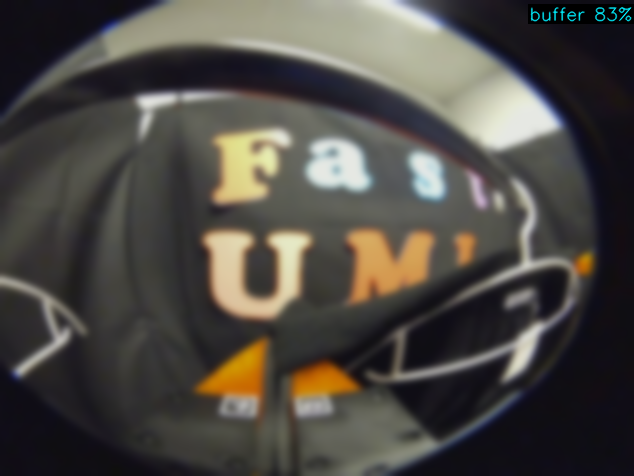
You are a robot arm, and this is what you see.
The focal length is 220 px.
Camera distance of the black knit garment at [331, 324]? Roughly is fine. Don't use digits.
Thirteen centimetres.
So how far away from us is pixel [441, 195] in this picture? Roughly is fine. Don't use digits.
Seventy-nine centimetres.
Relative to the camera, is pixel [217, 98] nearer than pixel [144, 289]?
No.
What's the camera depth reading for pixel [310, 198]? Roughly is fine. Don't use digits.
Sixty-eight centimetres.
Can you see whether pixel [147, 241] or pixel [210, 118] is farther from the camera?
Pixel [210, 118].
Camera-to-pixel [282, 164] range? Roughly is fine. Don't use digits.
Sixty-nine centimetres.
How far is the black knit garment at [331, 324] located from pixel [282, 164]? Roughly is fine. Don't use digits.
Sixty-seven centimetres.
